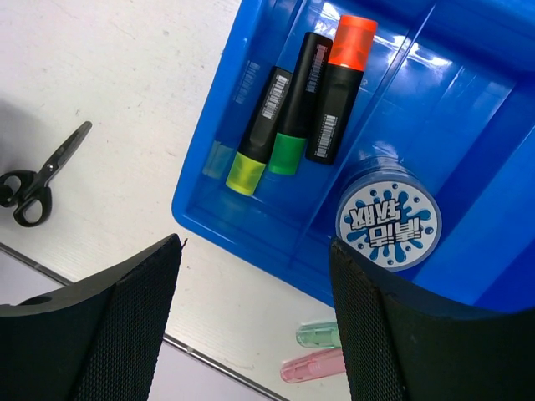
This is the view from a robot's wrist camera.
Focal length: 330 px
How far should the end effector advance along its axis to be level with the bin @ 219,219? ~2.4 inches
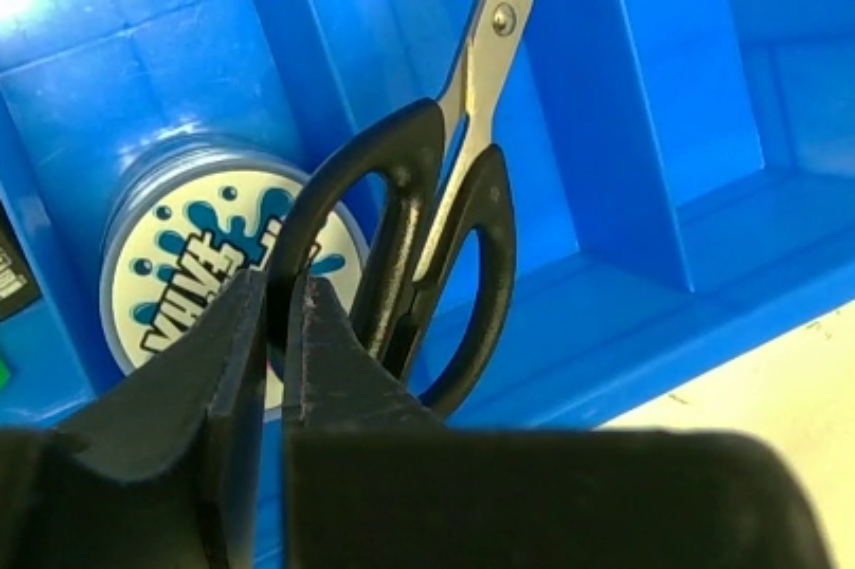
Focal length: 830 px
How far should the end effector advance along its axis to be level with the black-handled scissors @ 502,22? ~2.2 inches
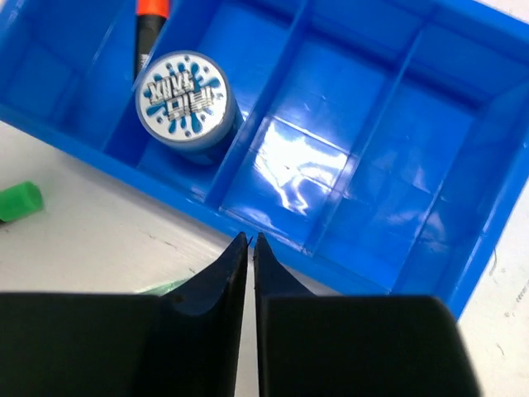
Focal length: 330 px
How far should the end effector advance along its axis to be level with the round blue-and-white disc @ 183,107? ~3.9 inches
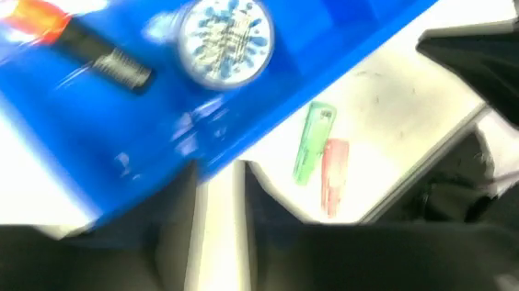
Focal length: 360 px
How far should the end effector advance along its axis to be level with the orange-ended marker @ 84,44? ~4.8 inches
